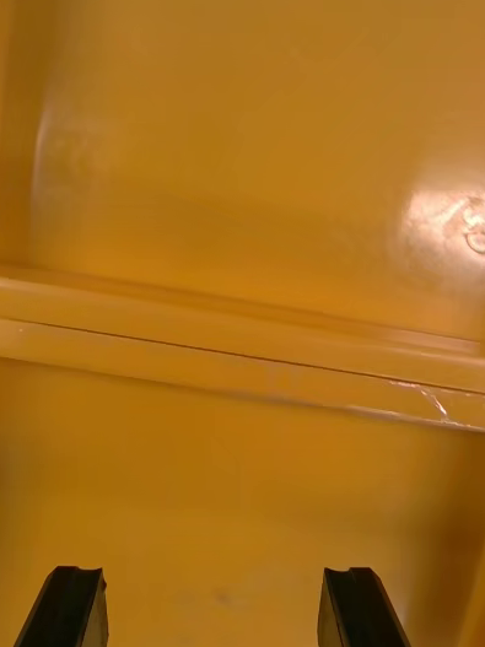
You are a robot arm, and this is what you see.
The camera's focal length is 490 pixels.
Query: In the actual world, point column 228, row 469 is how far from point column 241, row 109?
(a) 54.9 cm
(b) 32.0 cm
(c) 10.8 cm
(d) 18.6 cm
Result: (d)
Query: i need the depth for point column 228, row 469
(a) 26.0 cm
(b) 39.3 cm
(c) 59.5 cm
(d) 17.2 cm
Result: (a)
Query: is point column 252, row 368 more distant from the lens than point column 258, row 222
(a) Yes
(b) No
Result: (b)
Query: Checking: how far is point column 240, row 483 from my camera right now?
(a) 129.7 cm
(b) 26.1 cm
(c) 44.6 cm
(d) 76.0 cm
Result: (b)
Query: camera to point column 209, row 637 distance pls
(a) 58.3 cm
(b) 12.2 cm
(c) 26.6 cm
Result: (c)
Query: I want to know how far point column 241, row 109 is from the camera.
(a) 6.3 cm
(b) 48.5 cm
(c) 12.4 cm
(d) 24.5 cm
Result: (d)
